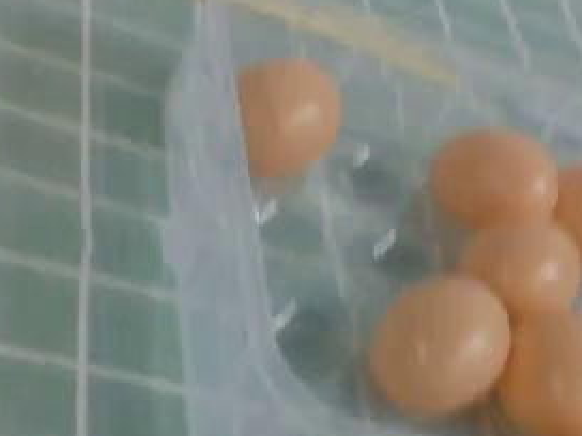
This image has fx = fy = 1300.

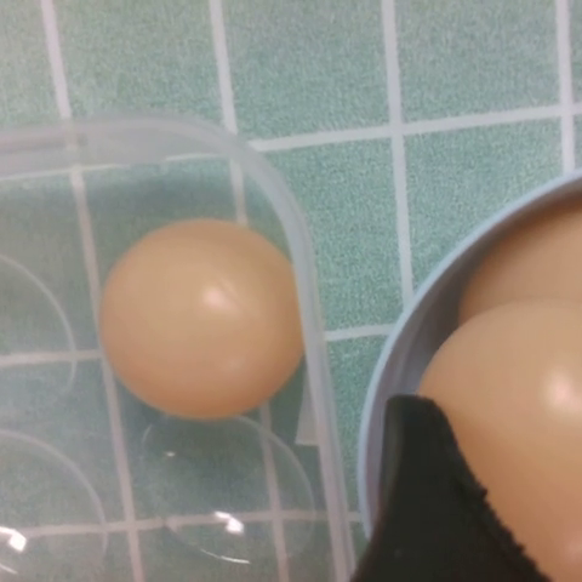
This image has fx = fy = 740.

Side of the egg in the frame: left.
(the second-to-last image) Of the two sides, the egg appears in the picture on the right.
